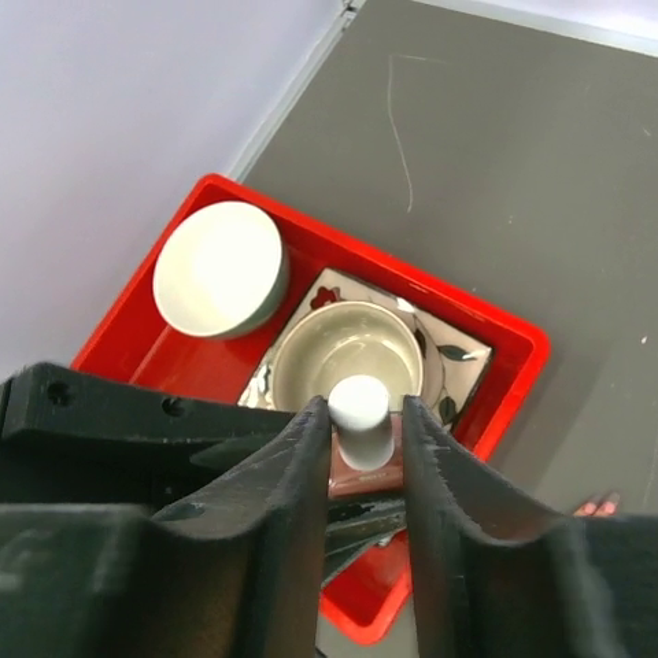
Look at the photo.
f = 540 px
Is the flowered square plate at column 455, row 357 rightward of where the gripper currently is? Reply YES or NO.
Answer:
YES
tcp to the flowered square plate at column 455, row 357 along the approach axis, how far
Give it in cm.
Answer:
23.1
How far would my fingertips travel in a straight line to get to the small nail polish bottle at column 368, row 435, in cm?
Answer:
1.1
